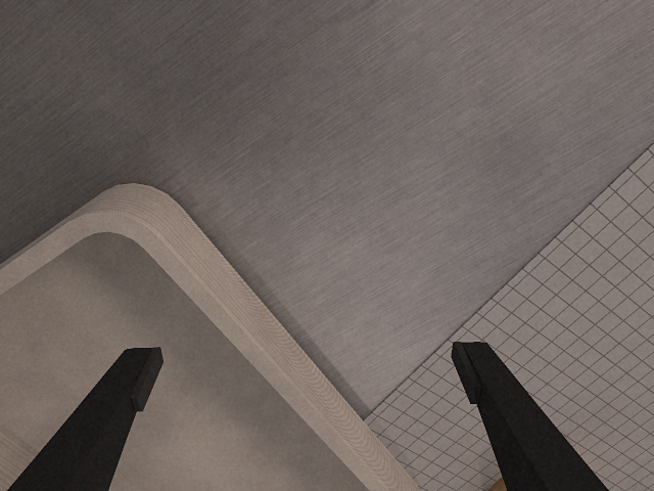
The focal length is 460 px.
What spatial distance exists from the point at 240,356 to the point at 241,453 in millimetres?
71

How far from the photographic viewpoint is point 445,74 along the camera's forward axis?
18.4 centimetres

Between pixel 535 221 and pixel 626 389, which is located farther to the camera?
pixel 626 389

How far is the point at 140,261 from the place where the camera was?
0.210m

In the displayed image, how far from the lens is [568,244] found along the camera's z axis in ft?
0.722

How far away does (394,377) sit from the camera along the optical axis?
9.96 inches

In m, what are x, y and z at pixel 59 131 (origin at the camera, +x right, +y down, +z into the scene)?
(-0.109, -0.046, 0.187)

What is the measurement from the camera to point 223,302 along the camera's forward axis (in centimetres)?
19.1

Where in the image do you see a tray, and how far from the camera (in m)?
(201,373), 0.240 m

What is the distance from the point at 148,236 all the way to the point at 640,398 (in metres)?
0.280

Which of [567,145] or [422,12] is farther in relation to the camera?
[567,145]

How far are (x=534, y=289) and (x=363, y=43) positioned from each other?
14.4 cm

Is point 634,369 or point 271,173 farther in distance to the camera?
point 634,369

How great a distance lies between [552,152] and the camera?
20.1 cm

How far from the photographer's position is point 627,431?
0.278 metres

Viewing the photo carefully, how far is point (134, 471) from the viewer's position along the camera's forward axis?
0.270 m

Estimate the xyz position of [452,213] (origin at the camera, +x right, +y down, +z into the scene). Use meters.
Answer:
(0.057, -0.015, 0.211)

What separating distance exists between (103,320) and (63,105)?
100 mm
